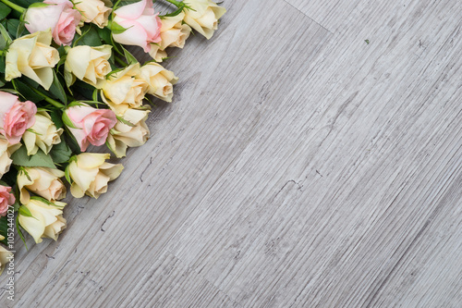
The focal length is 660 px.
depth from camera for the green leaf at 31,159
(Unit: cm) 58.7cm
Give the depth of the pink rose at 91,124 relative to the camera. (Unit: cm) 57.3cm
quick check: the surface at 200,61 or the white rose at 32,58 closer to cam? the white rose at 32,58
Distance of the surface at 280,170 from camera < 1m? yes
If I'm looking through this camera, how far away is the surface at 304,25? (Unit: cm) 64.0cm
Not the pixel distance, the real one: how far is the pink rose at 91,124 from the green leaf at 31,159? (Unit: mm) 65mm
